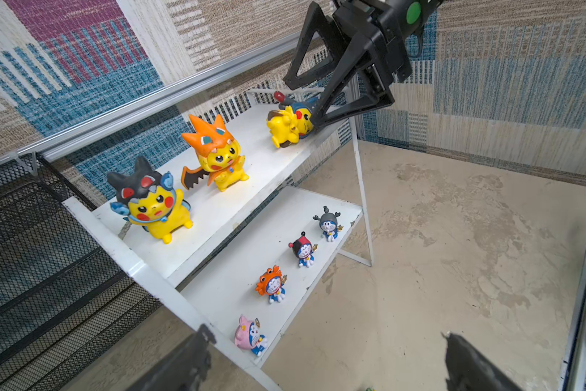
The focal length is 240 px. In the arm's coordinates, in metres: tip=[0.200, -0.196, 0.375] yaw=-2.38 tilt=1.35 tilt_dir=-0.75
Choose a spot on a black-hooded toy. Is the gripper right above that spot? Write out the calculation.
Black-hooded toy: pixel (301, 246)
Spot straight below the gripper: below the image
Error right in the image ≈ -0.074 m
Error up in the image ≈ 0.202 m
Image right, in the arm's axes = (cos(yaw), sin(yaw)) = (cos(-2.38), sin(-2.38)) = (-0.724, -0.690)
Image up, in the arm's axes = (-sin(yaw), cos(yaw)) = (0.690, -0.724)
Move = error right × image right + error up × image up = -0.074 × (-0.724, -0.690) + 0.202 × (0.690, -0.724) = (0.193, -0.095) m
Goal = tip + move = (0.200, -0.196) + (0.193, -0.095) = (0.393, -0.291) m
Length of the move = √(0.193² + (-0.095)²) = 0.215 m
Lined up (within 0.02 m)? 0.215 ≥ 0.02, so no
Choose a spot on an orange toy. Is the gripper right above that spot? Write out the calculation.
Orange toy: pixel (270, 285)
Spot straight below the gripper: below the image
Error right in the image ≈ -0.115 m
Error up in the image ≈ 0.149 m
Image right, in the arm's axes = (cos(yaw), sin(yaw)) = (cos(-2.38), sin(-2.38)) = (-0.724, -0.690)
Image up, in the arm's axes = (-sin(yaw), cos(yaw)) = (0.690, -0.724)
Move = error right × image right + error up × image up = -0.115 × (-0.724, -0.690) + 0.149 × (0.690, -0.724) = (0.186, -0.029) m
Goal = tip + move = (0.200, -0.196) + (0.186, -0.029) = (0.386, -0.225) m
Length of the move = √(0.186² + (-0.029)²) = 0.188 m
Lined up (within 0.02 m)? 0.188 ≥ 0.02, so no
